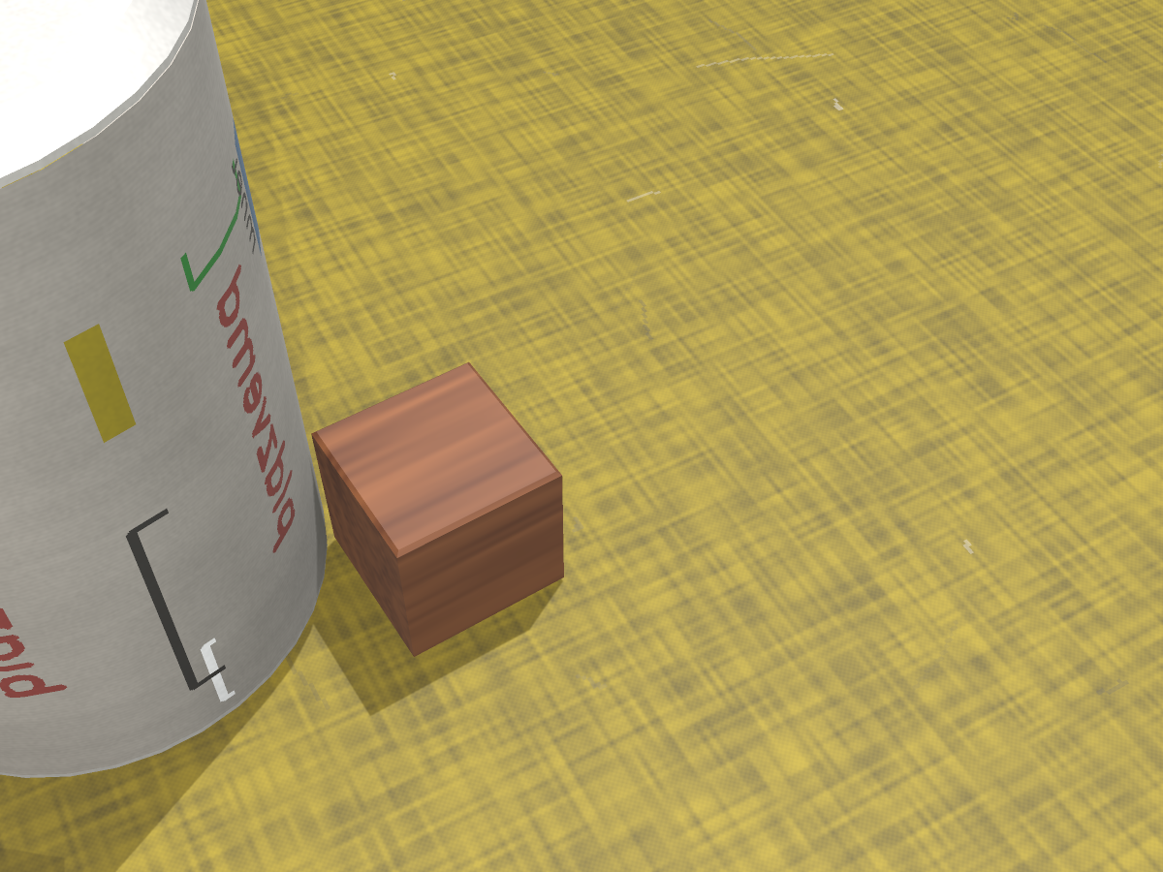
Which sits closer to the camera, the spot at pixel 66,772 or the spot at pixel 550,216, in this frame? The spot at pixel 66,772.
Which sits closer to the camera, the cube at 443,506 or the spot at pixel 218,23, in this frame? The cube at 443,506.
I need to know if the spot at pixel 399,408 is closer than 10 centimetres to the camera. Nope.
